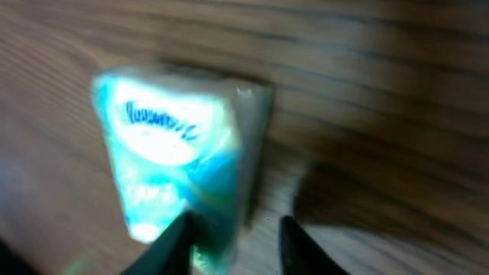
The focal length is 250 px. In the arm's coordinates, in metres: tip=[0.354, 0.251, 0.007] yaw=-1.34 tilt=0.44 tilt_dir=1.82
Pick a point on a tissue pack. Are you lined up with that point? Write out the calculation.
Tissue pack: at (182, 114)
Where the gripper would land: (241, 227)
Gap right in the image ~ -0.014 m
Gap up in the image ~ 0.047 m
Image right, in the arm's axes = (cos(yaw), sin(yaw)) = (cos(-1.34), sin(-1.34)) = (0.229, -0.973)
Image up, in the arm's axes = (-sin(yaw), cos(yaw)) = (0.973, 0.229)
Move = gap right * image right + gap up * image up = -0.014 * (0.229, -0.973) + 0.047 * (0.973, 0.229) = (0.043, 0.024) m
Goal = tip + move = (0.354, 0.251) + (0.043, 0.024) = (0.397, 0.275) m
Distance to move = sqrt(0.043**2 + 0.024**2) = 0.049 m
Lined up (within 0.02 m)? 0.049 >= 0.02, so no
